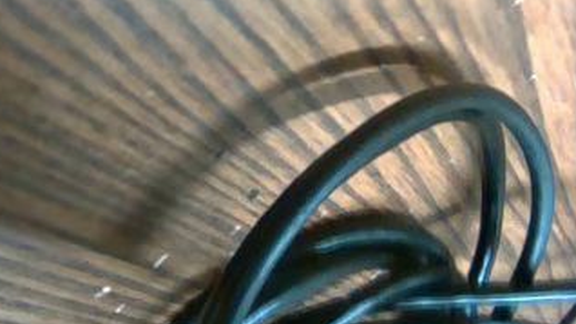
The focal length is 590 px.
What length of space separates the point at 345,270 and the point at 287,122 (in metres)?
0.040

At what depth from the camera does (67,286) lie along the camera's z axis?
0.297ft

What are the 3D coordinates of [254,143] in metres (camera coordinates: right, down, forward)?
(-0.006, -0.003, 0.093)

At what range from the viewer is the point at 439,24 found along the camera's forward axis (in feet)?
0.325

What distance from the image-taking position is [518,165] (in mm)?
147

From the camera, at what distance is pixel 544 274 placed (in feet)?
0.706

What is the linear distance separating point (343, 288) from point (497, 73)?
54 millimetres

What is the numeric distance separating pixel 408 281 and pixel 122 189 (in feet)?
0.237

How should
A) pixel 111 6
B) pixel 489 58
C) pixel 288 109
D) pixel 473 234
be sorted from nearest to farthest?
pixel 111 6
pixel 288 109
pixel 489 58
pixel 473 234

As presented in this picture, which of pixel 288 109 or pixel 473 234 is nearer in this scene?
pixel 288 109

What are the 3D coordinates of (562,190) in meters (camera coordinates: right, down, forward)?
(0.075, 0.008, 0.174)

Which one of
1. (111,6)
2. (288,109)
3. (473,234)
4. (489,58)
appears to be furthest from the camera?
(473,234)

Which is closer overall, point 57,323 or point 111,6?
point 111,6

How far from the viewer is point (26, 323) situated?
3.57 inches

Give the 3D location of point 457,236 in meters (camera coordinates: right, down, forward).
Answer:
(0.042, 0.019, 0.154)

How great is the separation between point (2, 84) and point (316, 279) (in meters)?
0.071

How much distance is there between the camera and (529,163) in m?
0.129

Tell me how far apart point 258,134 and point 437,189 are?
57 millimetres

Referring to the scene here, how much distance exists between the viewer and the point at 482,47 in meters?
0.110

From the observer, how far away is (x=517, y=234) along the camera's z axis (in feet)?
0.575

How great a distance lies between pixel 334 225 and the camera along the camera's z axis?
120 millimetres

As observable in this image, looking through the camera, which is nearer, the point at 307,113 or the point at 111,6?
the point at 111,6
